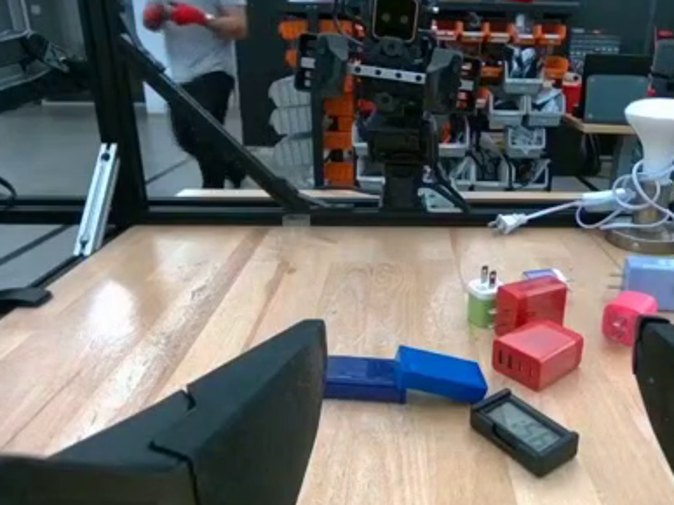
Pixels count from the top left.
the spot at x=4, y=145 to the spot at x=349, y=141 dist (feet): 9.3
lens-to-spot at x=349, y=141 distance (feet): 8.9
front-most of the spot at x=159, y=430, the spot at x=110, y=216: spot at x=159, y=430
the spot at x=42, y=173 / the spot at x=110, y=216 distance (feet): 10.4
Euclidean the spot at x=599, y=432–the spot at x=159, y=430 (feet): 1.2
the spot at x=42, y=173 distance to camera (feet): 11.7
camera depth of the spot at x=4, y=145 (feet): 14.0
